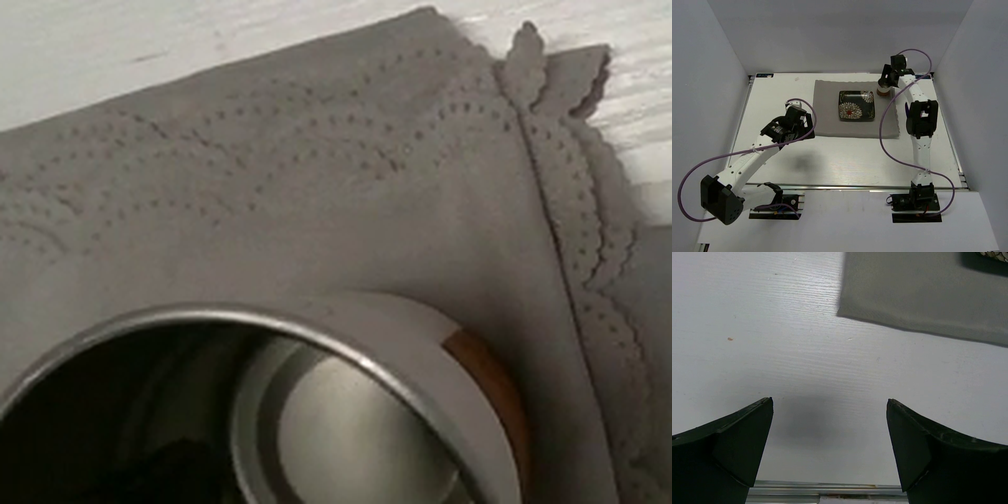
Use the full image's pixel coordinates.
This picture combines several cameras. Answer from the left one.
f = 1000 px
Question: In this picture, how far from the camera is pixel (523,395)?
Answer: ~19.3 cm

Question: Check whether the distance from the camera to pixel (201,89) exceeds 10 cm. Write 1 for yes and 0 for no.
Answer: 1

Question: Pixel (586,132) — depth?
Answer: ~19.5 cm

